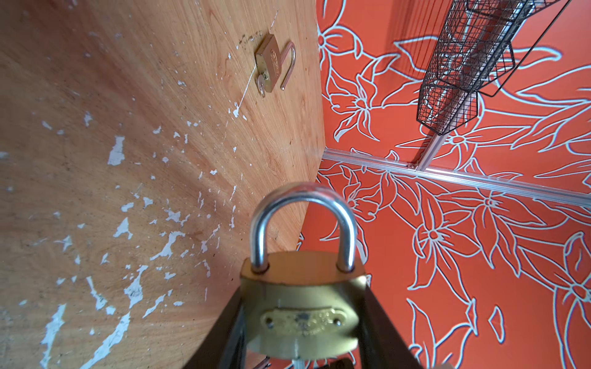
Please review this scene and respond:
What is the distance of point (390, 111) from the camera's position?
67.6 centimetres

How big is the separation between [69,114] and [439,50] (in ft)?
1.997

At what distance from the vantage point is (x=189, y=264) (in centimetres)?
23.0

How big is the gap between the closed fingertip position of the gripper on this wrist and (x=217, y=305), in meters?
0.268

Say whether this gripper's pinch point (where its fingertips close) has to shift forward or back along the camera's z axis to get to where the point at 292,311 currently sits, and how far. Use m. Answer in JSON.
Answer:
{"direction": "back", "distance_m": 0.021}

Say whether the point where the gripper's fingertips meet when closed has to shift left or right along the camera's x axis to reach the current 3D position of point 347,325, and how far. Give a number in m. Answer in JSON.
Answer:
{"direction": "right", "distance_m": 0.018}

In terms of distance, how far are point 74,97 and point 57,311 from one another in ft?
0.402

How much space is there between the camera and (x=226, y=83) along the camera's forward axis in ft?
0.772

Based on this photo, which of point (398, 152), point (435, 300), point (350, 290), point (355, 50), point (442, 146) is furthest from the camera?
point (398, 152)

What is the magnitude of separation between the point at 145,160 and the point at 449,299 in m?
0.846

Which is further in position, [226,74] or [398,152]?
[398,152]

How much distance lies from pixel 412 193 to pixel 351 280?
86.0cm

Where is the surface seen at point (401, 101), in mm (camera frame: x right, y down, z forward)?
(308, -216, 636)

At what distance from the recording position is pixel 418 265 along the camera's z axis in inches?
27.67

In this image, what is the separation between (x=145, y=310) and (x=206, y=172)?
0.130 meters

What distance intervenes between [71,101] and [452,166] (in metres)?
0.977

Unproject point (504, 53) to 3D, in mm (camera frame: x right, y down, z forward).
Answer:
(431, -245, 438)

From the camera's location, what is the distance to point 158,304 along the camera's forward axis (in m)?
0.200

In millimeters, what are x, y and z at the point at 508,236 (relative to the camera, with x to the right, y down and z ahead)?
(702, 189, 700)

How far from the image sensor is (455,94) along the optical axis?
549 millimetres

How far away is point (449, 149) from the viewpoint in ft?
2.380

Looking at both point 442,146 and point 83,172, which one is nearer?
point 83,172

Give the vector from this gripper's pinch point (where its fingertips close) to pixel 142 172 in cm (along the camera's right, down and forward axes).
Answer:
(-12.4, -5.5, 6.9)

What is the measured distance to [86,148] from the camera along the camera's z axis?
5.01 inches

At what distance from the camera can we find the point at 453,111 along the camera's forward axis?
0.581 m

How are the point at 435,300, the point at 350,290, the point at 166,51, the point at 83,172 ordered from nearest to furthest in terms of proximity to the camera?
the point at 350,290, the point at 83,172, the point at 166,51, the point at 435,300

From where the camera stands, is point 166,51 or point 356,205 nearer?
point 166,51
